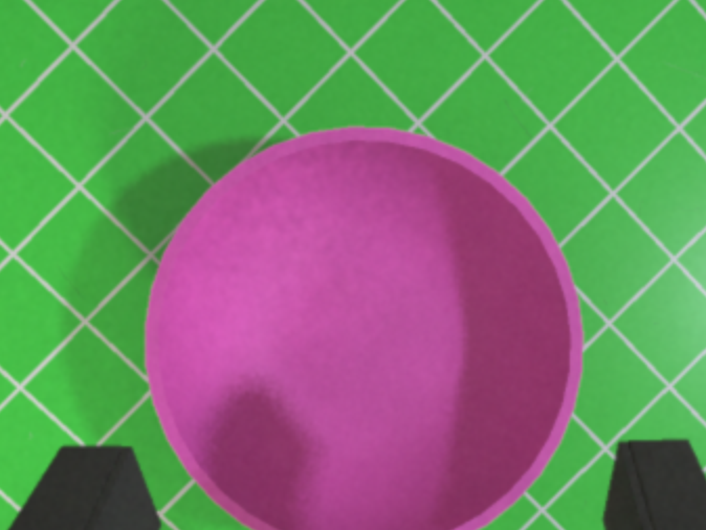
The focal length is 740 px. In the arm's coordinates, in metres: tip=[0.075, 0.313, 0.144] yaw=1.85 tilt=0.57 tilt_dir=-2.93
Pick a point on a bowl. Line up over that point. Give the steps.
Bowl: pixel (363, 344)
Where the gripper would land: (390, 401)
Error right in the image ~ -0.007 m
Error up in the image ~ 0.016 m
Image right, in the arm's axes = (cos(yaw), sin(yaw)) = (cos(1.85), sin(1.85)) = (-0.276, 0.961)
Image up, in the arm's axes = (-sin(yaw), cos(yaw)) = (-0.961, -0.276)
Move = error right * image right + error up * image up = -0.007 * (-0.276, 0.961) + 0.016 * (-0.961, -0.276) = (-0.013, -0.011) m
Target = tip + move = (0.075, 0.313) + (-0.013, -0.011) = (0.062, 0.302) m
Length of the move = sqrt((-0.013)**2 + (-0.011)**2) = 0.017 m
Lined up already (within 0.02 m)? 0.017 < 0.02, so yes
